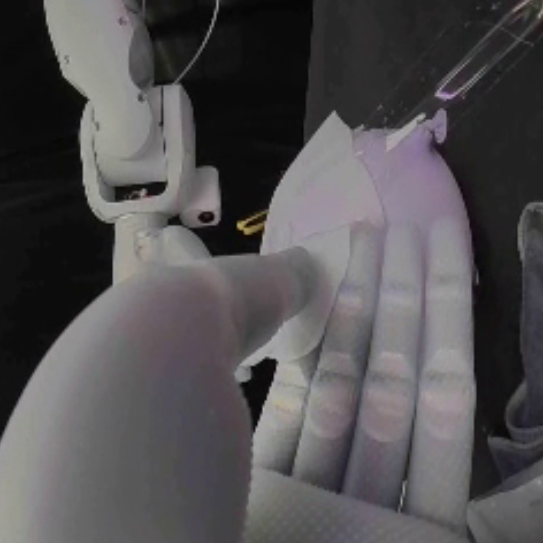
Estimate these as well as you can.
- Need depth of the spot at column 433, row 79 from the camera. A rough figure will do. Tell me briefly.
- In camera coordinates, the spot at column 433, row 79 has a depth of 15 centimetres.
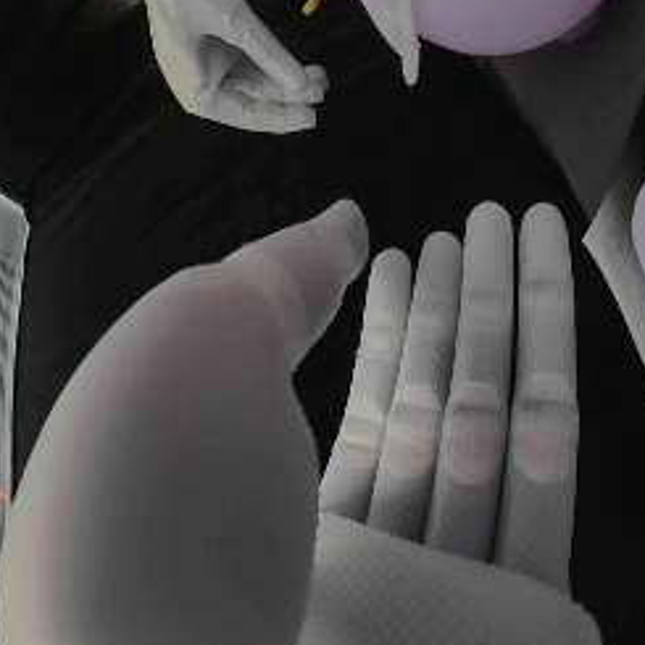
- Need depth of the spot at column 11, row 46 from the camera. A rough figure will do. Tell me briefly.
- In camera coordinates, the spot at column 11, row 46 has a depth of 74 centimetres.
